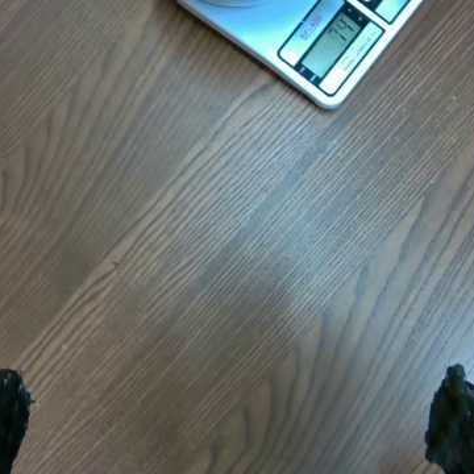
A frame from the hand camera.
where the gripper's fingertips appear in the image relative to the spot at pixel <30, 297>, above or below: Below
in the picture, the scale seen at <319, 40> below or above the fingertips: Above
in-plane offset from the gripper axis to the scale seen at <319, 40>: Right: 6.6 centimetres; up: 6.5 centimetres
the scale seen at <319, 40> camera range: 32.9 centimetres
